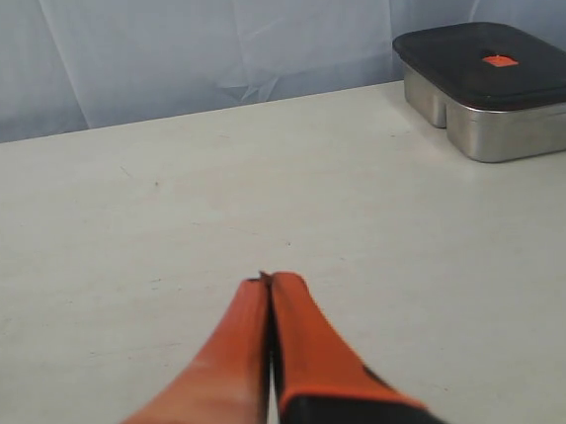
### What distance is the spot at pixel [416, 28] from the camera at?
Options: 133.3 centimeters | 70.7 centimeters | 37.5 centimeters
70.7 centimeters

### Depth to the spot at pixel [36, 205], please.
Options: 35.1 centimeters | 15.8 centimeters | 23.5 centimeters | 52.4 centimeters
52.4 centimeters

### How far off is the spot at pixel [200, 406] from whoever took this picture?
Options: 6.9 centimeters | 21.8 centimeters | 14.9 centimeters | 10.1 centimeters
6.9 centimeters

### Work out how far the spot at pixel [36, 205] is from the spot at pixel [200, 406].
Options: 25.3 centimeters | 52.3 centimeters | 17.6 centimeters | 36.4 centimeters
52.3 centimeters

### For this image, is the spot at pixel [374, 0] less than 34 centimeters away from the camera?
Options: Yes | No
No

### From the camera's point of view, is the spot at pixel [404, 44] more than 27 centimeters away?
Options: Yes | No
Yes

